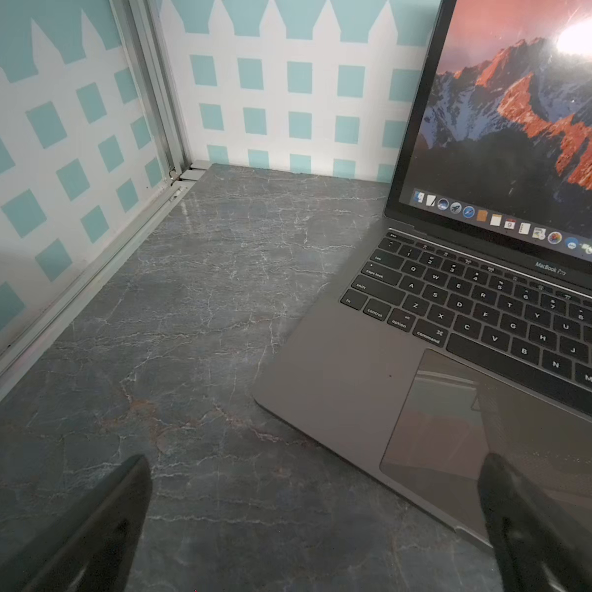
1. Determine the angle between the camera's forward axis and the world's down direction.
~45 degrees
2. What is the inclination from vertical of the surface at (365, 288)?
~88 degrees
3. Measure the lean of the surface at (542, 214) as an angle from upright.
~19 degrees
